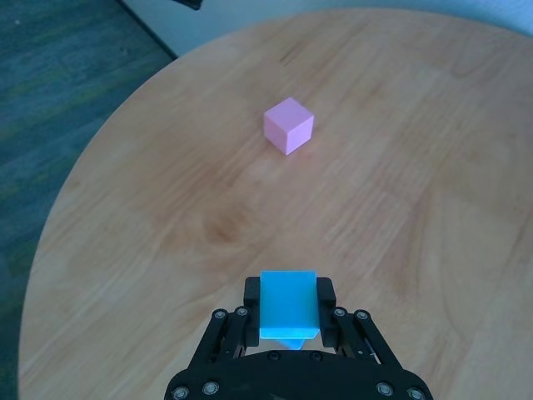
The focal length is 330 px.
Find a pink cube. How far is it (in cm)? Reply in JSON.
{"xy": [287, 121], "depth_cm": 27.2}
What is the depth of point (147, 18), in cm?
145.3
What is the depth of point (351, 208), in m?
0.27
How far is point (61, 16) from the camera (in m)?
1.63
